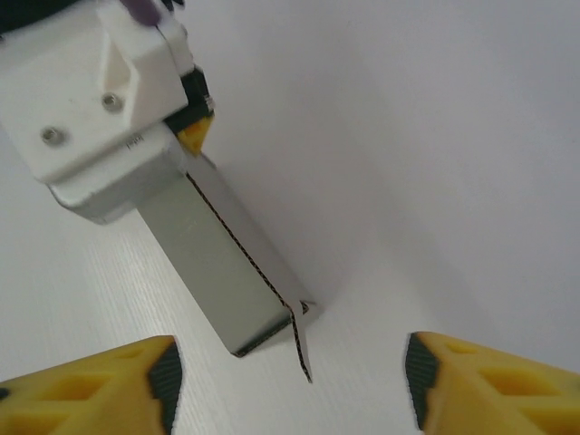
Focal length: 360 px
- depth to the point at 84,245: 0.301 meters
- more distant of the point at 89,121 / the point at 551,217: The point at 551,217
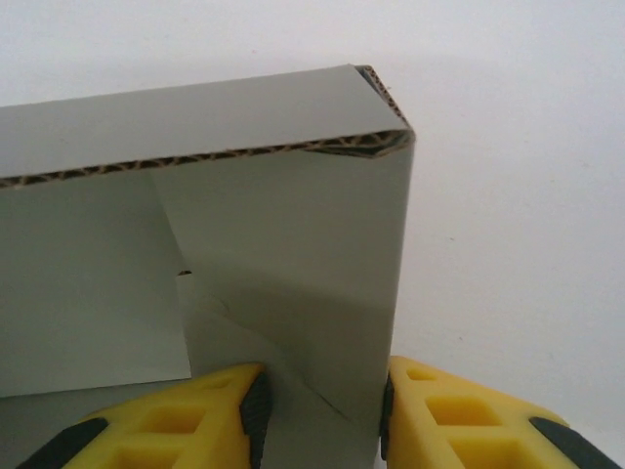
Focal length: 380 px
- depth to the point at 564,405: 0.128 meters
- more distant of the point at 339,361 / the point at 478,132: The point at 478,132
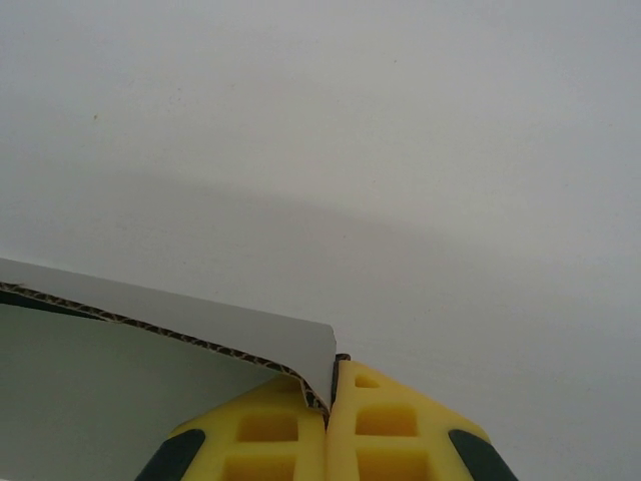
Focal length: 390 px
- depth to the point at 537,408: 0.187 meters
- more distant of the point at 155,440 / the point at 269,419: The point at 155,440
